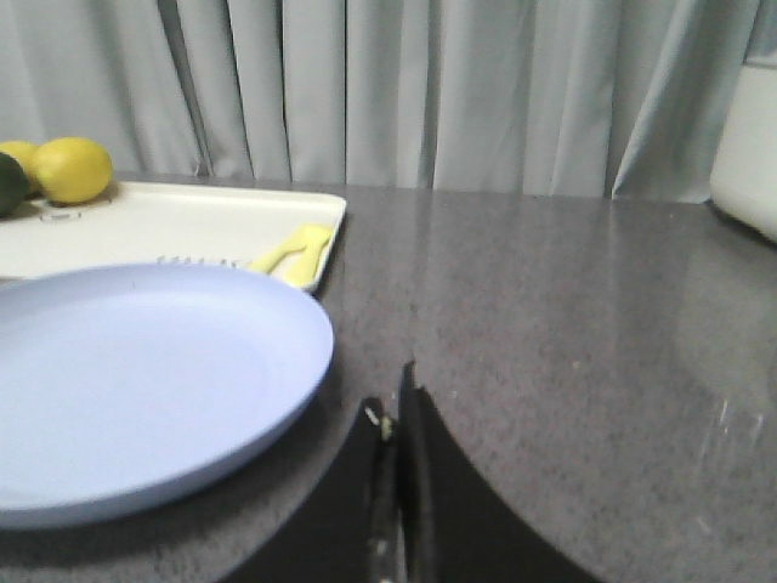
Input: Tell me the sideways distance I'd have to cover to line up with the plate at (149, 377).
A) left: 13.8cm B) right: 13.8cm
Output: A) left: 13.8cm
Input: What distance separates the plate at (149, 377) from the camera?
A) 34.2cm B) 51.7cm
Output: A) 34.2cm
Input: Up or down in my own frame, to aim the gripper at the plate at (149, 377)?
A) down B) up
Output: A) down
